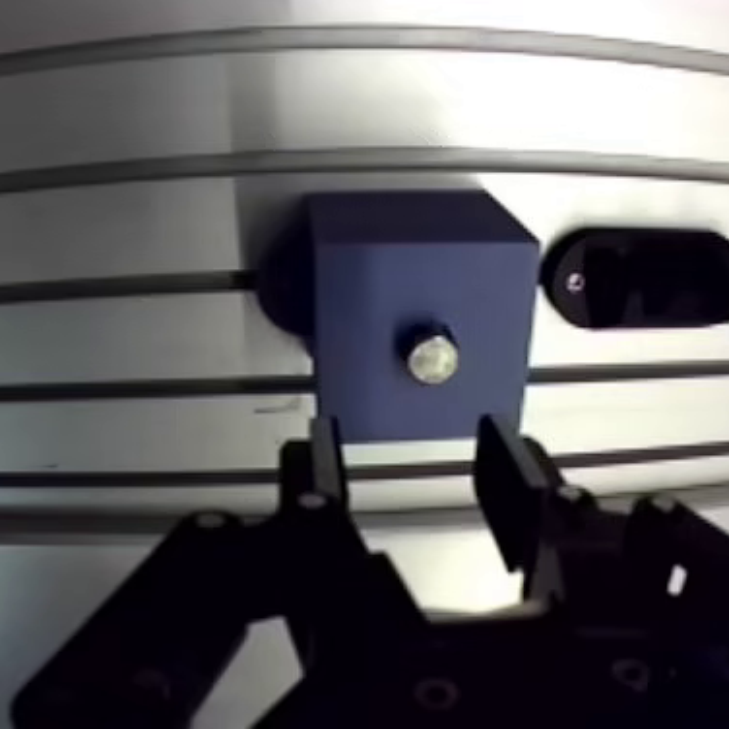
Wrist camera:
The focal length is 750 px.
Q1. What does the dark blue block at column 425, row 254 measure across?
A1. 7.4 cm

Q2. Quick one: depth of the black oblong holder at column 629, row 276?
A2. 27.8 cm

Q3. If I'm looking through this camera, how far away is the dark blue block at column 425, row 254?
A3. 23.3 cm

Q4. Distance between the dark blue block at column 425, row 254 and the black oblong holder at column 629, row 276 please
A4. 10.6 cm

